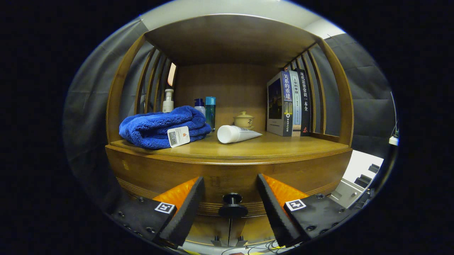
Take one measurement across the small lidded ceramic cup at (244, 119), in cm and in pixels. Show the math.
Actual size ≈ 7.5 cm
Edge pixels: (234, 118), (253, 120)
Apparent size = sqrt((253 - 234)^2 + (120 - 118)^2) = 19 px
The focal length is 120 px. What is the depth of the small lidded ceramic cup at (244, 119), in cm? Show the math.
Distance from the camera = focal length * actual size / apparent size = 120 * 7.5 / 19 = 47.4 cm
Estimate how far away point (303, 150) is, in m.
0.179
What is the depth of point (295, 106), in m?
0.332
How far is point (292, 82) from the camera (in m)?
0.321
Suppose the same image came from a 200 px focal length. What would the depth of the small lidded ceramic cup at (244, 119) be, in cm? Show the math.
Distance from the camera = focal length * actual size / apparent size = 200 * 7.5 / 19 = 78.9 cm
